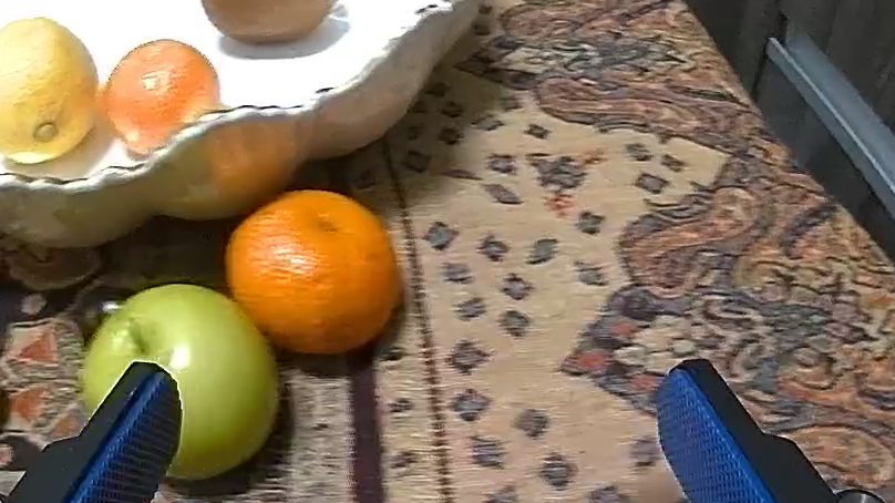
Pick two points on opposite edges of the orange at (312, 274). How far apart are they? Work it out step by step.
Physical size ≈ 4.4 cm
Opposite edges: (292, 192), (332, 354)
Size in pixels = sqrt((332 - 292)^2 + (354 - 192)^2) = 167 px
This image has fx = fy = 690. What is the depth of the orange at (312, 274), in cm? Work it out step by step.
Depth = focal length * physical size / size in pixels = 690 * 4.4 / 167 = 18.2 cm
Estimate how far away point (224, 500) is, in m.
0.156
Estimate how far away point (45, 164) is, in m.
0.235
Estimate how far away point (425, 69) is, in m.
0.208
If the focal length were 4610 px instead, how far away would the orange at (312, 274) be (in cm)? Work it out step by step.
Depth = focal length * physical size / size in pixels = 4610 * 4.4 / 167 = 121.5 cm
